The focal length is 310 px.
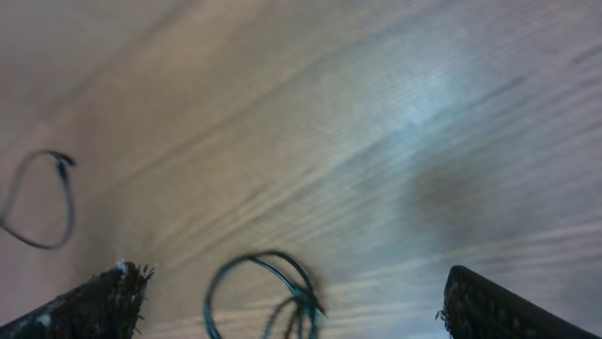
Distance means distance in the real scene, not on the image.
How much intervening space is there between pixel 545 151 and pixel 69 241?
2.079ft

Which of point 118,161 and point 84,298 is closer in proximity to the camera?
point 84,298

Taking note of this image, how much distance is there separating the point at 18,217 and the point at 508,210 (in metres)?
0.741

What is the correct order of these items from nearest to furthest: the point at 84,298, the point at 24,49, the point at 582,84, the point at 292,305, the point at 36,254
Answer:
the point at 84,298 → the point at 582,84 → the point at 292,305 → the point at 24,49 → the point at 36,254

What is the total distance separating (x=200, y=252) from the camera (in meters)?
0.383

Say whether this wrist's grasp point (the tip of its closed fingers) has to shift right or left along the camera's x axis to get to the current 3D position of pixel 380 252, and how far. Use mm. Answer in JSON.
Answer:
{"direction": "right", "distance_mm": 80}

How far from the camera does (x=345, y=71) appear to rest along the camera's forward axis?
305 mm

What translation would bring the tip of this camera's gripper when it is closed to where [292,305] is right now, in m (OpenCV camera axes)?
(-0.007, 0.116, 0.239)

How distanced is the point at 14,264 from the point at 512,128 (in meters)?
0.787

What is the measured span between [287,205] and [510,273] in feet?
0.694

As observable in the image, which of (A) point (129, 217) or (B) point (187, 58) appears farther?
(A) point (129, 217)

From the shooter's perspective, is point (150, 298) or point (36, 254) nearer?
point (150, 298)

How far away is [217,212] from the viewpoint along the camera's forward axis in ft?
1.215

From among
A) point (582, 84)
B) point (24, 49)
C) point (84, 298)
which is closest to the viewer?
point (84, 298)

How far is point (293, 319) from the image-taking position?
0.334 metres

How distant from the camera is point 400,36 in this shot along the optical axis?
28.4cm

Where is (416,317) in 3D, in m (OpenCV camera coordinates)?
(0.111, 0.141, 0.285)

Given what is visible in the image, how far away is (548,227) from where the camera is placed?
0.243 metres

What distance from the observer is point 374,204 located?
297mm

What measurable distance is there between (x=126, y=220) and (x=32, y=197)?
237mm

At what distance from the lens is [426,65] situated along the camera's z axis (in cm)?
27.5

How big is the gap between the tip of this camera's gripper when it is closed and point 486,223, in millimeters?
232

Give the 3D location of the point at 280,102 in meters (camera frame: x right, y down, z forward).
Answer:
(-0.019, -0.072, 0.333)

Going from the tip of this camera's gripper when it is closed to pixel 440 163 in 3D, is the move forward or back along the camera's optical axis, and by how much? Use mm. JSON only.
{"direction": "forward", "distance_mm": 178}

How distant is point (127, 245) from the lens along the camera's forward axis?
43.5 centimetres

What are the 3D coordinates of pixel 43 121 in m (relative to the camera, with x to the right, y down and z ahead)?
(-0.427, -0.077, 0.507)
